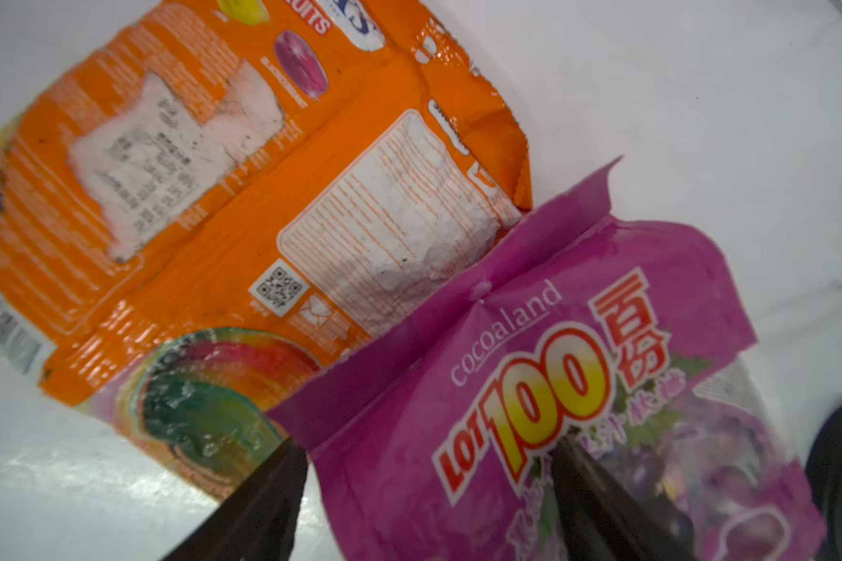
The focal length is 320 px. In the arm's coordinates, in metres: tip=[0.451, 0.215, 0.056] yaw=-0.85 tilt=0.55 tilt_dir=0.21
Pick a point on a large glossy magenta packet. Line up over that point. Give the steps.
Large glossy magenta packet: pixel (590, 333)
Spot straight below the gripper: (430, 458)
Error right in the image ≈ 0.043 m
Error up in the image ≈ 0.035 m
Image right, in the arm's axes = (cos(yaw), sin(yaw)) = (cos(-0.85), sin(-0.85)) = (0.660, -0.751)
Image up, in the arm's axes = (-sin(yaw), cos(yaw)) = (0.751, 0.660)
Move = error right · image right + error up · image up = 0.043 · (0.660, -0.751) + 0.035 · (0.751, 0.660) = (0.055, -0.009) m
Target = tip + move = (0.451, 0.215) + (0.055, -0.009) = (0.506, 0.206) m
Length of the move = √(0.055² + (-0.009)²) = 0.056 m
Lined up before the move (within 0.02 m)? 0.056 ≥ 0.02, so no
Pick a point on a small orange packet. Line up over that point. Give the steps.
Small orange packet: pixel (245, 186)
Spot straight below the gripper: (430, 458)
Error right in the image ≈ -0.052 m
Error up in the image ≈ 0.074 m
Image right, in the arm's axes = (cos(yaw), sin(yaw)) = (cos(-0.85), sin(-0.85)) = (0.660, -0.751)
Image up, in the arm's axes = (-sin(yaw), cos(yaw)) = (0.751, 0.660)
Move = error right · image right + error up · image up = -0.052 · (0.660, -0.751) + 0.074 · (0.751, 0.660) = (0.021, 0.088) m
Target = tip + move = (0.451, 0.215) + (0.021, 0.088) = (0.472, 0.303) m
Length of the move = √(0.021² + 0.088²) = 0.090 m
Lined up before the move (within 0.02 m)? 0.090 ≥ 0.02, so no
